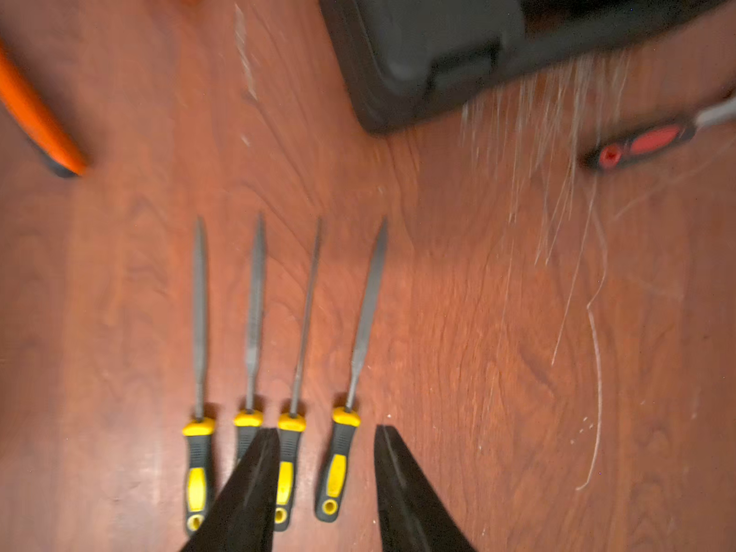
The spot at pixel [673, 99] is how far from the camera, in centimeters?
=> Depth: 23.1 centimeters.
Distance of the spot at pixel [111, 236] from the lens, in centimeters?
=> About 16.3 centimeters from the camera.
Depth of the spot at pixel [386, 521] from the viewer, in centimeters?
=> Looks like 8.5 centimeters.
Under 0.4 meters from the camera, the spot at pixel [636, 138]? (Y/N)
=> Y
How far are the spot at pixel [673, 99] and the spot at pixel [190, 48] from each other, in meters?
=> Somewhere around 0.314 meters.
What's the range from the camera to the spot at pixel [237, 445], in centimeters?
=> It's roughly 17.2 centimeters from the lens.
